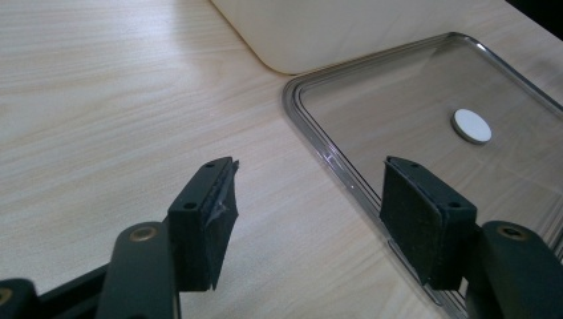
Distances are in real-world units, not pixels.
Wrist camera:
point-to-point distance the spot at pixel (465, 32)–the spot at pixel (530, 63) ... 4 inches
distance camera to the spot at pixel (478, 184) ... 9 inches
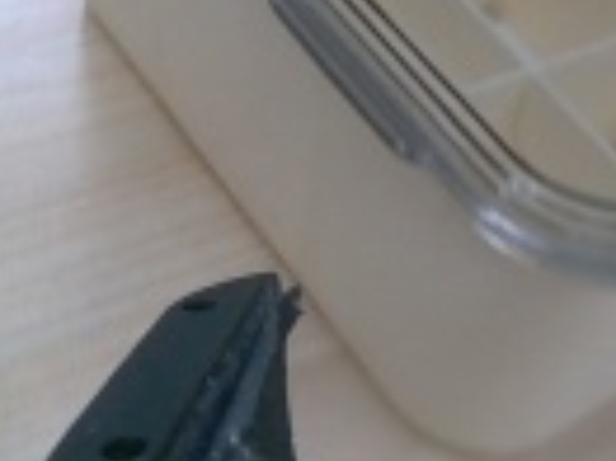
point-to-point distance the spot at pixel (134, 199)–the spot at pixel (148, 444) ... 7 inches
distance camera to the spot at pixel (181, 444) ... 3 inches
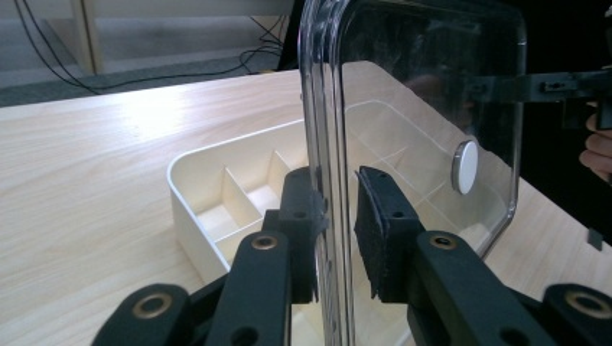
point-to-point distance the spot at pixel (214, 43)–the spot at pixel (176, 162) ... 66 inches
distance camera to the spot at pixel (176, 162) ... 9 inches
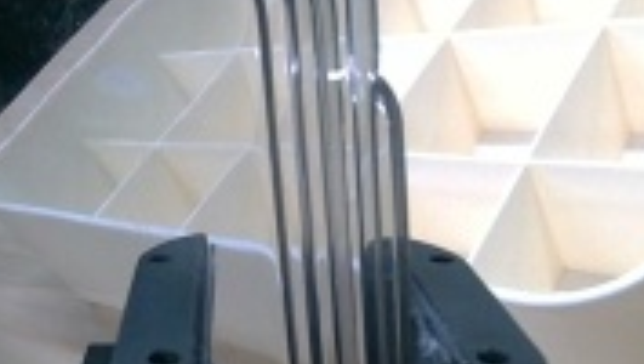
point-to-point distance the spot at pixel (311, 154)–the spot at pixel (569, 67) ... 9 inches
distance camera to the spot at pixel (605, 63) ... 11 inches
